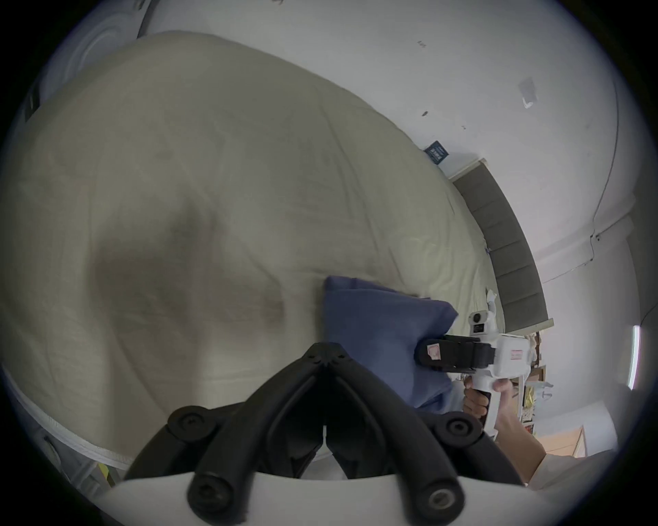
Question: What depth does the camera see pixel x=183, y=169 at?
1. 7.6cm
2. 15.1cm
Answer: 2

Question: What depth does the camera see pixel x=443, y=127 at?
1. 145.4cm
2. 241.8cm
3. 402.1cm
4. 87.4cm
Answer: 4

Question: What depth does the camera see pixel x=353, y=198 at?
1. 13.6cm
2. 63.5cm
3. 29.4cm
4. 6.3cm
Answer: 3

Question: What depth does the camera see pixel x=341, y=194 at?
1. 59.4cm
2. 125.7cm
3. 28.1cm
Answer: 3

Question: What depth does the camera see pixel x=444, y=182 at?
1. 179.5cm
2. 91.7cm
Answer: 2

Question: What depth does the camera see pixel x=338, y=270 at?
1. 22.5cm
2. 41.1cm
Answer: 1

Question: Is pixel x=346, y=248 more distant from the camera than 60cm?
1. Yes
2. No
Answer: 2

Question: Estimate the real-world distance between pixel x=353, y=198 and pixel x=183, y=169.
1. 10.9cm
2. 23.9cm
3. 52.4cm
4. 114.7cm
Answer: 2

